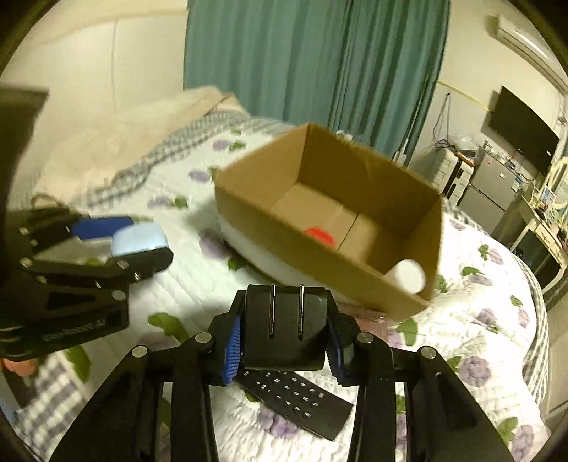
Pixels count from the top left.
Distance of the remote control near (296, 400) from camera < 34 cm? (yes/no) Yes
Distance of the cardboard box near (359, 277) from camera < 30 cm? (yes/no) Yes
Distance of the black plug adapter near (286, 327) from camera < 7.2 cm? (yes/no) No
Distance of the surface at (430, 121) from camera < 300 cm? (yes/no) Yes
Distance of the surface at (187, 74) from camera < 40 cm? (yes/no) No
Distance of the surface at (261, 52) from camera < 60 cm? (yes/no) No
